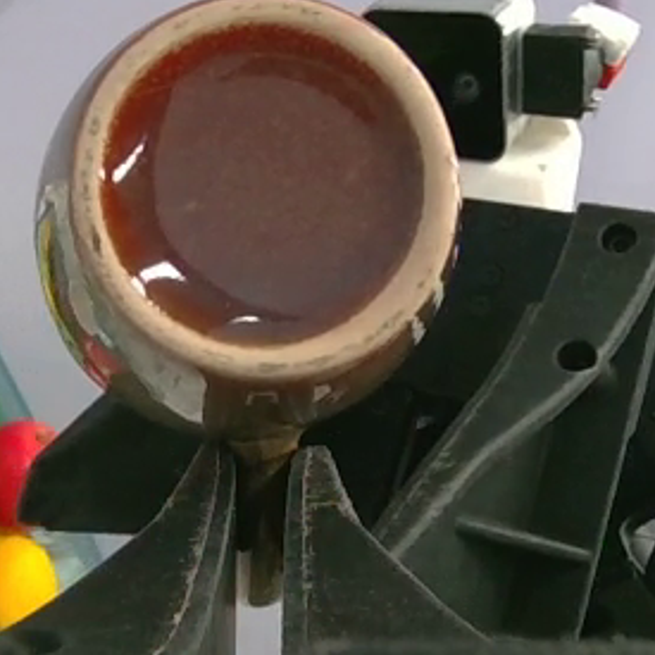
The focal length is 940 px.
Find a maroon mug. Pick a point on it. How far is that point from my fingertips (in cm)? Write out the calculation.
Where the fingertips would meet: pixel (268, 465), depth ≈ 14.9 cm
Maroon mug: pixel (251, 203), depth ≈ 11.2 cm
Ahead = object depth - fingertip depth = 11.2 - 14.9 = -3.7 cm
Right of the fingertips ≈ -0.1 cm
Down from the fingertips ≈ -3.6 cm
Straight-line distance = √(ahead² + right² + down²) = √((-3.7)² + (-0.1)² + (-3.6)²) = 5.2 cm
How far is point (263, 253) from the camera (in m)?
0.11
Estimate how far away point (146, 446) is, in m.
0.19
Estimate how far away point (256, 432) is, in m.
0.12
